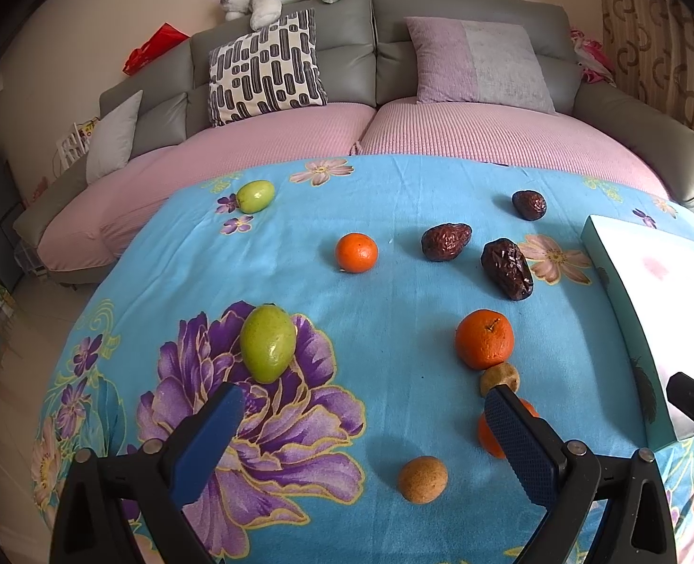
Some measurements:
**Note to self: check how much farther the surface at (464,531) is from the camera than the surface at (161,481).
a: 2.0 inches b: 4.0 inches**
a

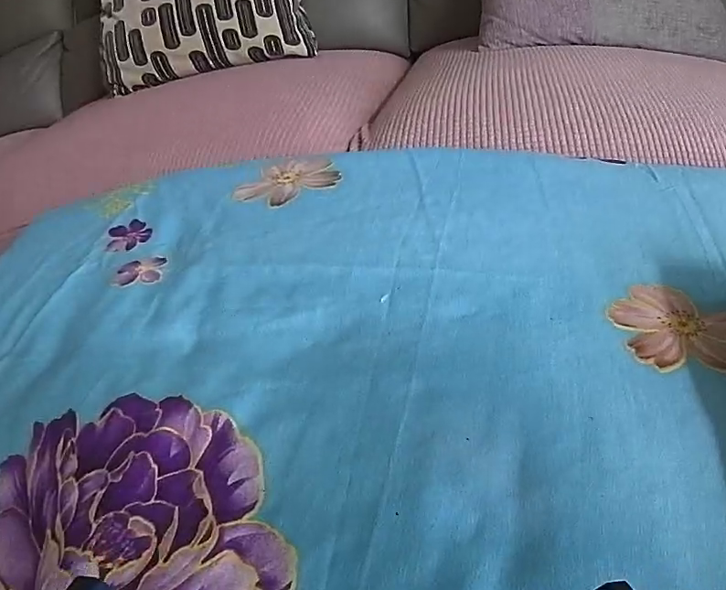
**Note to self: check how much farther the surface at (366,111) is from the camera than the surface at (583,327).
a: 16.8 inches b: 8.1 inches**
a

